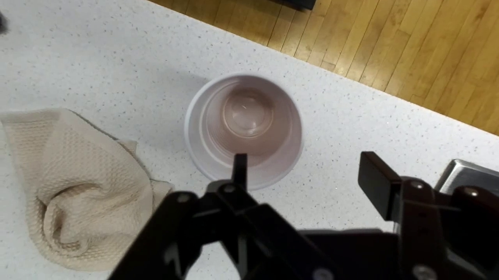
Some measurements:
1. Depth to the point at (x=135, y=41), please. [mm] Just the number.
332
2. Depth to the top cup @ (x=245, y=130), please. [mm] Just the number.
346
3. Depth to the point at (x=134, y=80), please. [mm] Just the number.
342
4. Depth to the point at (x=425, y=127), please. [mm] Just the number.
352
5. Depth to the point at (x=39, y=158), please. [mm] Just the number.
354
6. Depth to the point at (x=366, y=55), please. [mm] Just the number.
1096
